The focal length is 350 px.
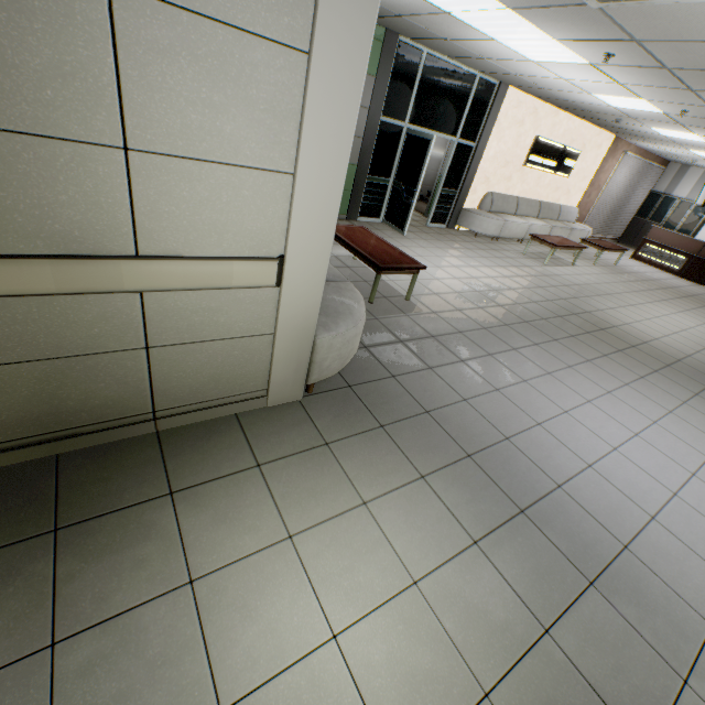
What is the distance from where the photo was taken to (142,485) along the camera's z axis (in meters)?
1.97

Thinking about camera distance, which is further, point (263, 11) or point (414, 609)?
point (414, 609)

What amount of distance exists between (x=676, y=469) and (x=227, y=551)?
3.83 m

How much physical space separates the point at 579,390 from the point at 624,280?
298 inches

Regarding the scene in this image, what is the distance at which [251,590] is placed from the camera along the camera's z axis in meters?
1.67

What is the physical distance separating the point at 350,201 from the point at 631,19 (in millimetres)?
5106

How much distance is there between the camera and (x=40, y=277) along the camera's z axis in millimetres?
1464

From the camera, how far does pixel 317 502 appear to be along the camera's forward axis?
2121mm

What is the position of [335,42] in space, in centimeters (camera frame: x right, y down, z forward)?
(-7, -136, 155)

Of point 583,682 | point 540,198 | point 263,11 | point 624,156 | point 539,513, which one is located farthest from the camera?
point 624,156

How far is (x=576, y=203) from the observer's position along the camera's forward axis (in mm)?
12305

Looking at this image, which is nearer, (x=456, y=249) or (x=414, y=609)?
(x=414, y=609)

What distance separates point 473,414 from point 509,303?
11.0 ft

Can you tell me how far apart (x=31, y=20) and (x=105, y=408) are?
66.4 inches

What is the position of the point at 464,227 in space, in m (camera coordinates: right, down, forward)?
(3.03, -3.39, 9.55)

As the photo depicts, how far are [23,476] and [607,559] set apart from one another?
3459mm

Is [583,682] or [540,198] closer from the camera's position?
[583,682]

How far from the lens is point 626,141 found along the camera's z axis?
38.4ft

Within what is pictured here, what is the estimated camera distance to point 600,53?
14.8 ft

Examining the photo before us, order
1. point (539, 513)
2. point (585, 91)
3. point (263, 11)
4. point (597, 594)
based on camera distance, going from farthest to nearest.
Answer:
point (585, 91), point (539, 513), point (597, 594), point (263, 11)

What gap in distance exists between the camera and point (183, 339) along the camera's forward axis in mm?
2023

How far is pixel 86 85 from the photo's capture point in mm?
1257

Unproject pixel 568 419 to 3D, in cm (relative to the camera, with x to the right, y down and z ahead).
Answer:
(212, 65, 346)
